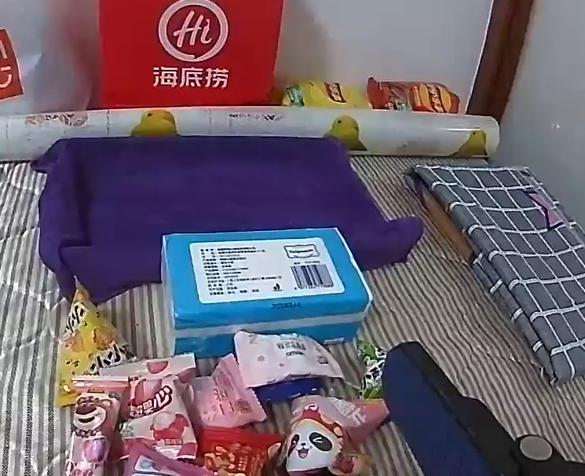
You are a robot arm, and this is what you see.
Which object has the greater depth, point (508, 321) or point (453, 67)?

Point (453, 67) sits farther back.

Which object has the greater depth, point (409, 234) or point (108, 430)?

Point (409, 234) sits farther back.

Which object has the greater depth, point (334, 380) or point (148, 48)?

Point (148, 48) sits farther back.

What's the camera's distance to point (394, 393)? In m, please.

0.111 meters or so.

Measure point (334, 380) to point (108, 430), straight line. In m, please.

About 0.181 meters.

